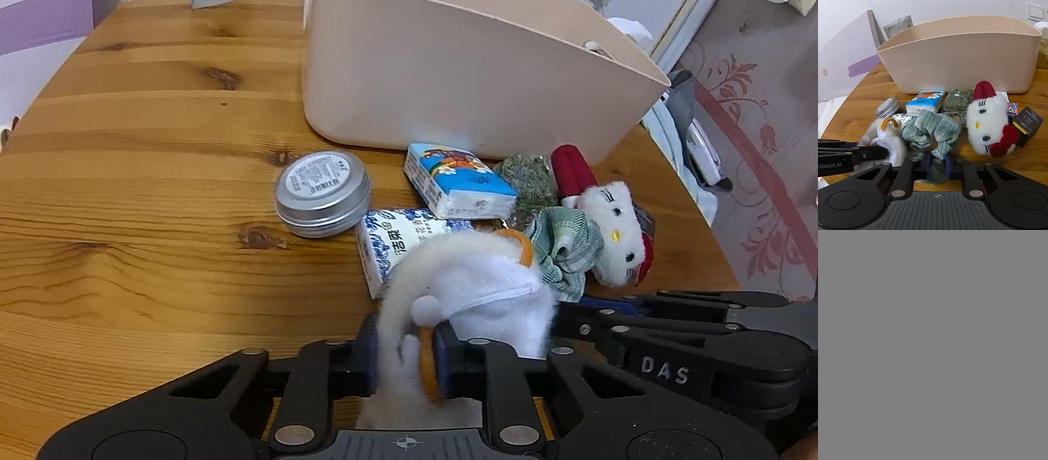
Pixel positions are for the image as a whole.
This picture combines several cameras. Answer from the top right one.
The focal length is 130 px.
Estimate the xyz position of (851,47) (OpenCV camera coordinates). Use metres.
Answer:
(-0.532, -0.450, 0.657)

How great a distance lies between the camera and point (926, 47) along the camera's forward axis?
0.550 feet

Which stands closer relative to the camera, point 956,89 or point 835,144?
point 835,144

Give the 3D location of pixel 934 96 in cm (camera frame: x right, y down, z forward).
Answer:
(0.2, -2.9, 20.6)

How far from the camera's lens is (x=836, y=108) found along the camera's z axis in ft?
3.217

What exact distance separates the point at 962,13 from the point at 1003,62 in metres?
0.501

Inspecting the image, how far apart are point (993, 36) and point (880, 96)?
11.44 inches

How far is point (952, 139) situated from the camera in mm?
120

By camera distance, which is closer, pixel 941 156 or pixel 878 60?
pixel 941 156

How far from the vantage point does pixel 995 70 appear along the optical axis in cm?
17.0

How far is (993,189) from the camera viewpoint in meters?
0.061

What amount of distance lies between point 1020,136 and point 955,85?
129 millimetres

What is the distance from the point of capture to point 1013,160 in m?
0.137

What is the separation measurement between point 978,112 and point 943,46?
9.9 cm

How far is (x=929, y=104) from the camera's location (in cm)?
18.4

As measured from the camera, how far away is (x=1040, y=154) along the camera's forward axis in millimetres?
128

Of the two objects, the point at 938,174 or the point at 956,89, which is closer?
the point at 938,174
